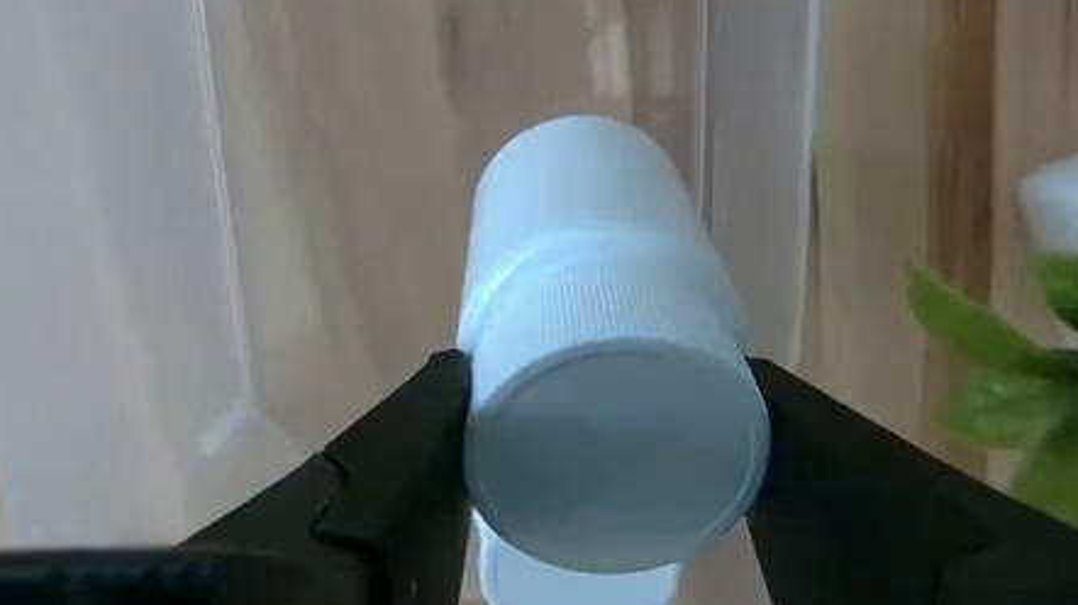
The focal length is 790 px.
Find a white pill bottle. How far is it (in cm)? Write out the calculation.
Position in the image: (588, 269)
Edge pixels: (472, 388), (752, 373)
Span in pixels = sqrt((752 - 472)**2 + (388 - 373)**2) = 280 px
Actual span ~ 3.1 cm
Distance from the camera = focal length * actual span / span in pixels = 790 * 3.1 / 280 = 8.7 cm
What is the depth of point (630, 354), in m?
0.084
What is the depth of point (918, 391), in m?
0.210
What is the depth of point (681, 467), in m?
0.090
